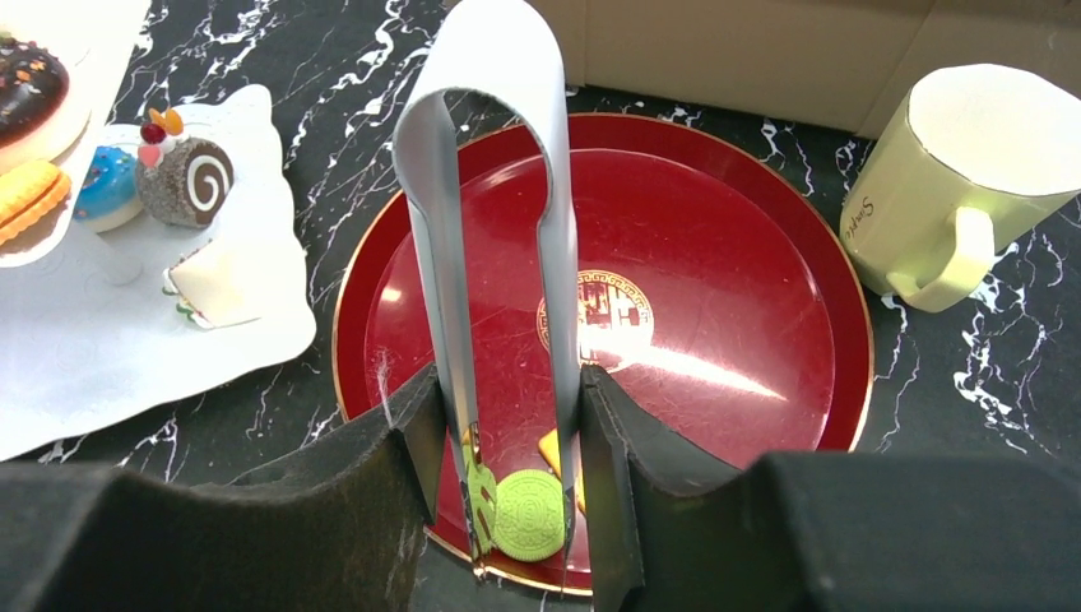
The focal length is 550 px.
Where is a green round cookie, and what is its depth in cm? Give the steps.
Position in the image: (530, 534)
Endpoints: (529, 469), (529, 561)
Size in the image = 561 − 469 = 92 px
Real size ≈ 4.4 cm
Depth = focal length × real size ÷ size in the image = 550 × 4.4 ÷ 92 = 26.3 cm
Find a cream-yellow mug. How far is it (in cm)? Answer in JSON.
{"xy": [970, 175], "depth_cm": 24.0}
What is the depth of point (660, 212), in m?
0.370
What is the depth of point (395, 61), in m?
0.464
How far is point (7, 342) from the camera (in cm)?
35.0
